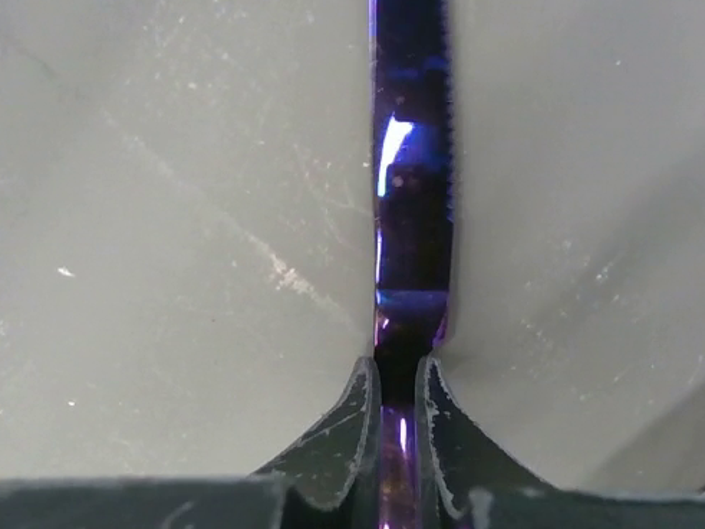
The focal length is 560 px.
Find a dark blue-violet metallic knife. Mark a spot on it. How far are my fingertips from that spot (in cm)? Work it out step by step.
Where the fingertips would meet: pixel (403, 370), depth ≈ 14.9 cm
Dark blue-violet metallic knife: pixel (412, 131), depth ≈ 13.1 cm
Forward = object depth − fingertip depth = 13.1 − 14.9 = -1.8 cm
Right of the fingertips ≈ 0.3 cm
Down from the fingertips ≈ -5.8 cm
Straight-line distance = √(forward² + right² + down²) = √((-1.8)² + 0.3² + (-5.8)²) = 6.1 cm
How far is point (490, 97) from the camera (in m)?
0.130
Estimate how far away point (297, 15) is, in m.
0.126
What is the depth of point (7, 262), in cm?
14.9
